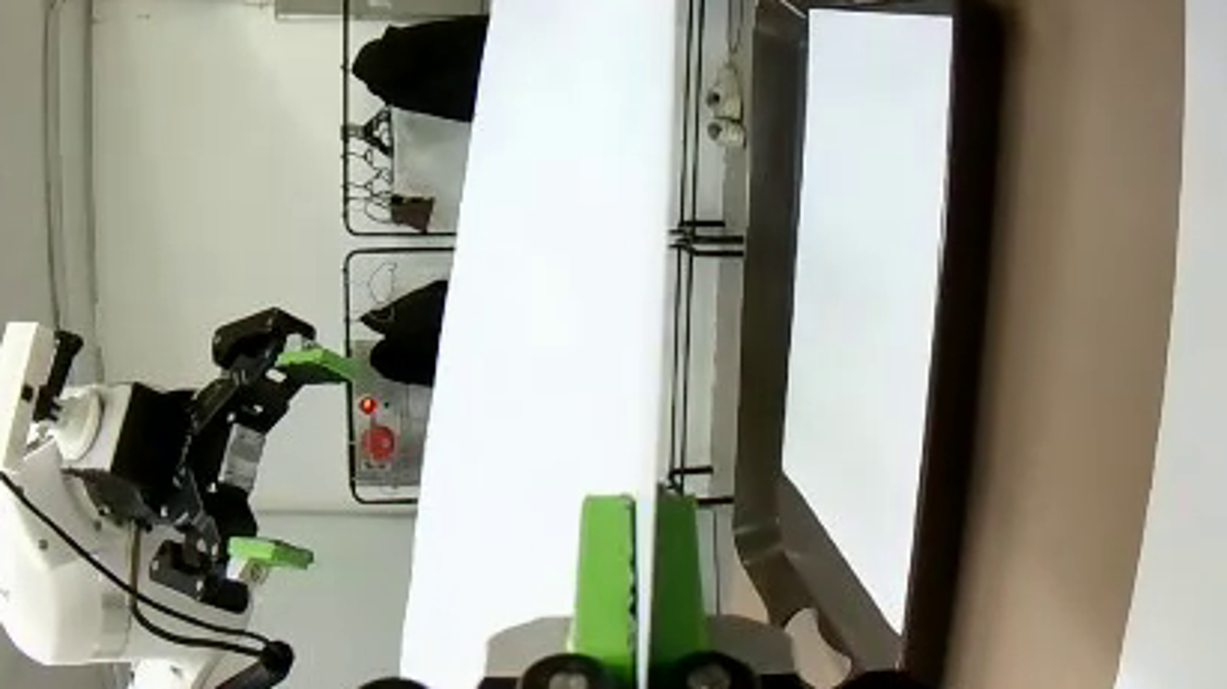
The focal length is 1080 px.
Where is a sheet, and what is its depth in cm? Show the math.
Location: (876, 67)
Endpoints: (848, 565), (883, 17)
Apparent size = sqrt((883 - 848)^2 + (565 - 17)^2) = 549 px
True size: about 29.7 cm
Distance = focal length * true size / apparent size = 1080 * 29.7 / 549 = 58.4 cm
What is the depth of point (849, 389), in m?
0.576
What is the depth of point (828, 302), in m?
0.609
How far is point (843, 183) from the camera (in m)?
0.589
